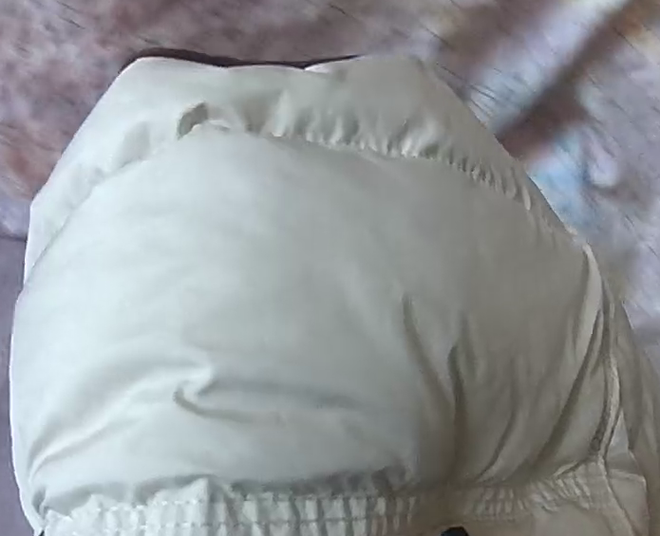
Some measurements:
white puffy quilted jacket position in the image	(288, 304)
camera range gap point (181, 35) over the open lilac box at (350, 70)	can't see any open lilac box
